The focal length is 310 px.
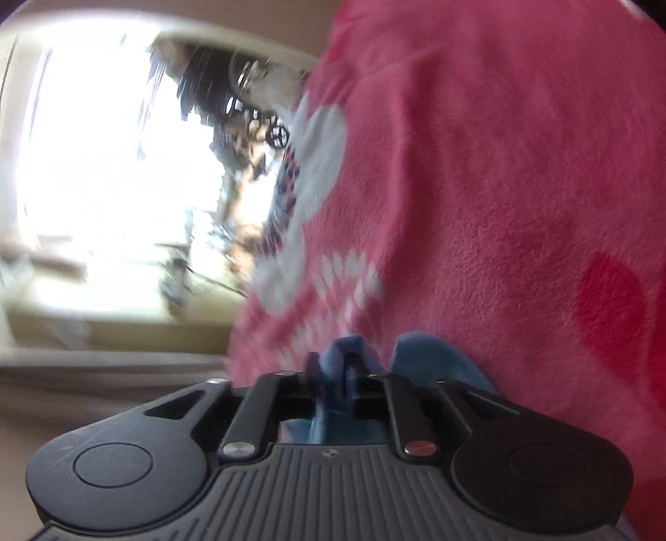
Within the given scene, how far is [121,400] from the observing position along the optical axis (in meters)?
1.17

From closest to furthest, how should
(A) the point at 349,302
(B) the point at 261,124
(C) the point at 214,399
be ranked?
(C) the point at 214,399, (A) the point at 349,302, (B) the point at 261,124

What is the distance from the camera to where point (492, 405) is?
7.1 cm

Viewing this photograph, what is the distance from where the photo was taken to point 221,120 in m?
1.39

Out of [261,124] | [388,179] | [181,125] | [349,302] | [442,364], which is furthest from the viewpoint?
[181,125]

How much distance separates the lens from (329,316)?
0.18m

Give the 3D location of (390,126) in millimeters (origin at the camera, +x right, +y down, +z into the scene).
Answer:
(29, -78, 137)

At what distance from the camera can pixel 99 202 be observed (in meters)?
2.03

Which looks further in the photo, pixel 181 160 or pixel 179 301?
pixel 181 160

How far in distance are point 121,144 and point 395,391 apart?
288.2 cm

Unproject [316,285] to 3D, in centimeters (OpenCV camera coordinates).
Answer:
(-0.9, 0.0, 19.2)

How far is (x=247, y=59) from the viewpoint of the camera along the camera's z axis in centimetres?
110.9

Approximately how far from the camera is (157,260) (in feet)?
6.83

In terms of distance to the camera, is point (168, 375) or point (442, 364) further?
point (168, 375)

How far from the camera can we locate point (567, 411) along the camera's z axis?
0.07 m

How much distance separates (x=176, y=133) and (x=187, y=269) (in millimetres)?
1327

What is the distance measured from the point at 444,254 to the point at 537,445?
78 millimetres

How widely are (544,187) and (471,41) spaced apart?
76 mm

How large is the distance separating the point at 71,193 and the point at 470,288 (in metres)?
3.01

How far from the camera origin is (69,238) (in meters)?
1.72

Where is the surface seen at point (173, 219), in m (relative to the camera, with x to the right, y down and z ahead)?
(-1.345, -0.556, 2.386)

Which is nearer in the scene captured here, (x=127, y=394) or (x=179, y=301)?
(x=127, y=394)
